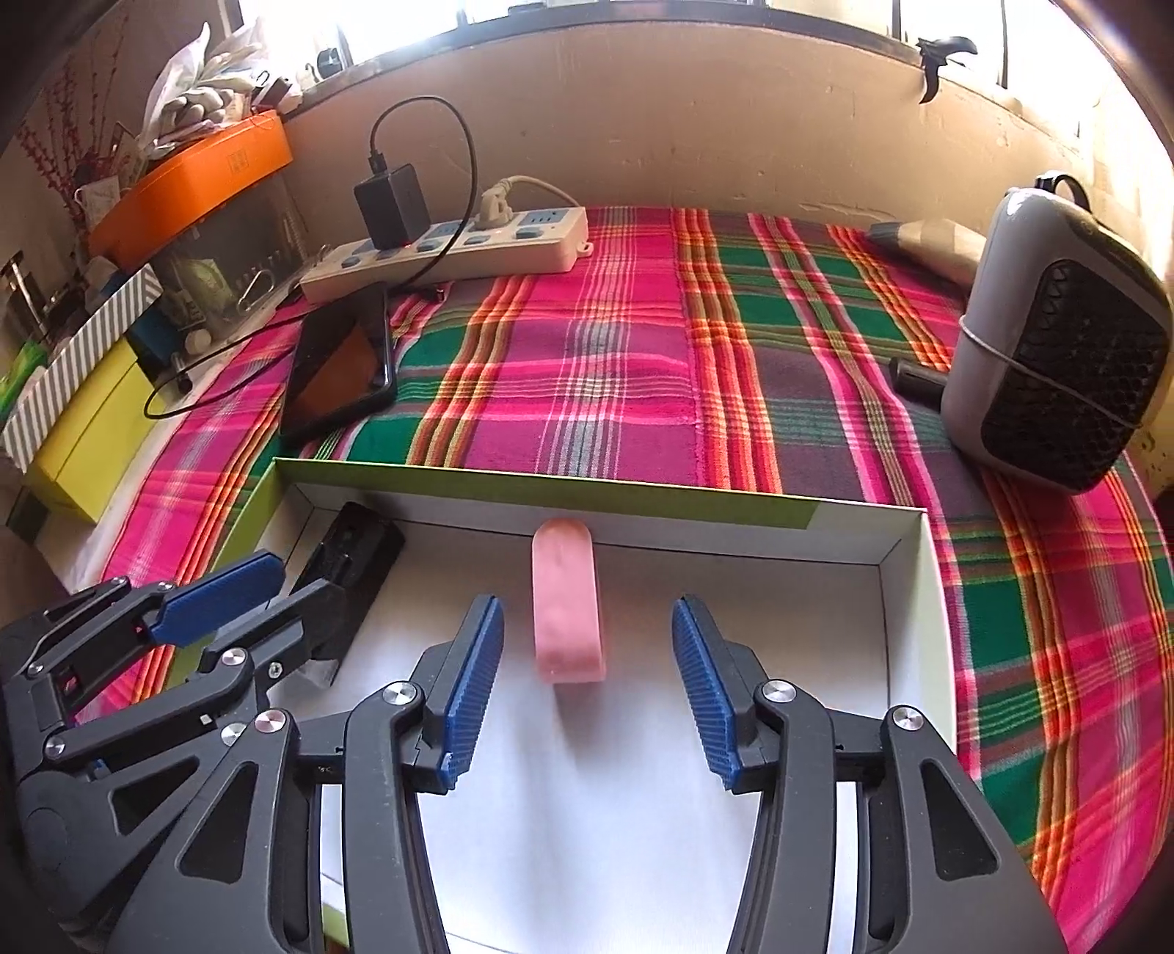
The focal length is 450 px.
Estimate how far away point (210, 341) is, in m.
0.347
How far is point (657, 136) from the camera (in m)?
0.322
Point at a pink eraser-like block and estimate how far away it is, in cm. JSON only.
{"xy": [566, 610], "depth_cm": 12.0}
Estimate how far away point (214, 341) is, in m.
0.347
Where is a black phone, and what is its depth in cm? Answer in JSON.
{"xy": [340, 363], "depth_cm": 24.0}
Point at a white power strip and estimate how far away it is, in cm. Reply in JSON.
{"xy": [520, 255], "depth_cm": 28.0}
